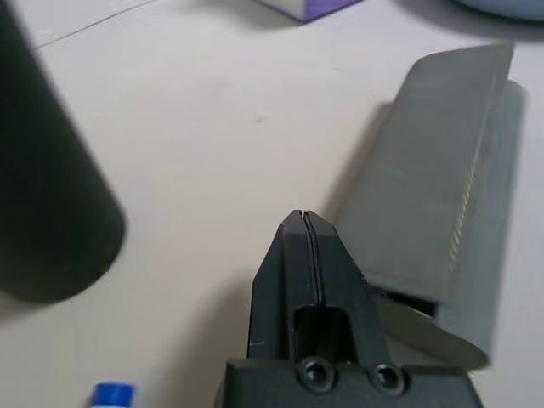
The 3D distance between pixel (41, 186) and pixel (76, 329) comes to 7 centimetres.
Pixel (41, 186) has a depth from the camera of 10 centimetres.
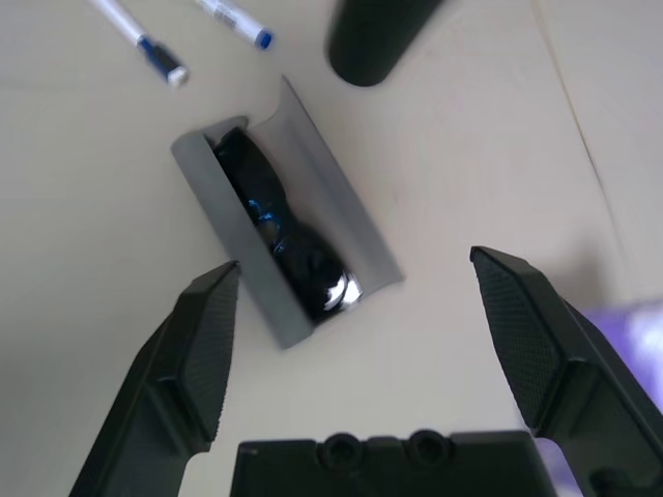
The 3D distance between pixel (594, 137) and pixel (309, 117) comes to 28 centimetres.
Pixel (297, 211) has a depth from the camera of 29 centimetres.
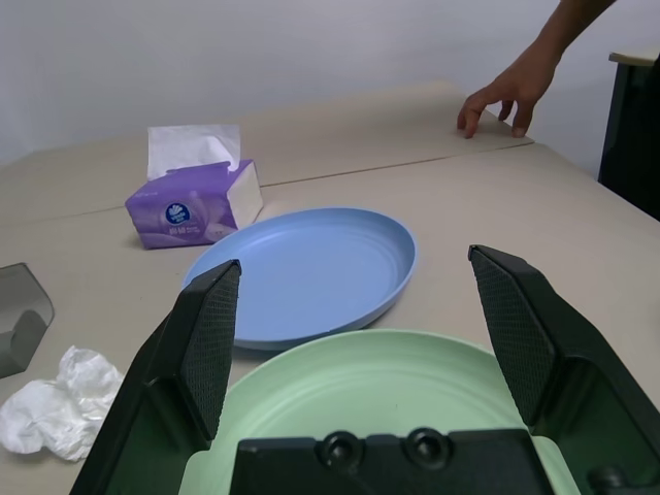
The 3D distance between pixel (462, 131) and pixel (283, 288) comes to 47 centimetres.
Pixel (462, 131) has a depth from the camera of 66 centimetres.
